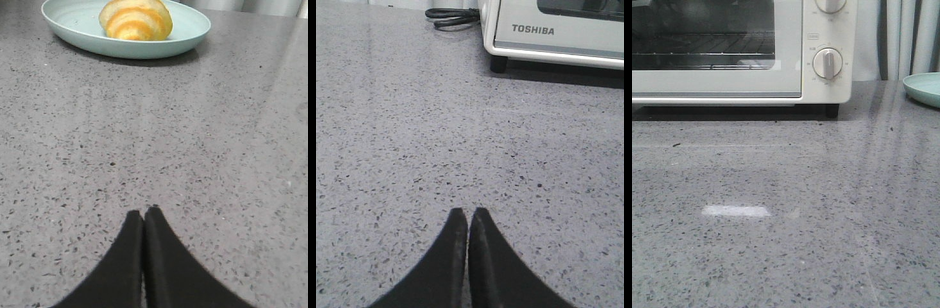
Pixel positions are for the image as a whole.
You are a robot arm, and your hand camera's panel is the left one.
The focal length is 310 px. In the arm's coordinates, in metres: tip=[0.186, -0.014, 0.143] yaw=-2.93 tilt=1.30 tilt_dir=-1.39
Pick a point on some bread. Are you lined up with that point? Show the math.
Bread: at (135, 19)
Spot straight below the gripper: (140, 292)
Error right in the image ≈ -0.005 m
Error up in the image ≈ 0.273 m
Image right, in the arm's axes = (cos(yaw), sin(yaw)) = (cos(-2.93), sin(-2.93)) = (-0.978, -0.210)
Image up, in the arm's axes = (-sin(yaw), cos(yaw)) = (0.210, -0.978)
Move = error right · image right + error up · image up = -0.005 · (-0.978, -0.210) + 0.273 · (0.210, -0.978) = (0.062, -0.266) m
New position = tip + move = (0.186, -0.014) + (0.062, -0.266) = (0.248, -0.280) m
Length of the move = √(0.062² + (-0.266)²) = 0.273 m
Lined up (within 0.02 m)? 0.273 ≥ 0.02, so no
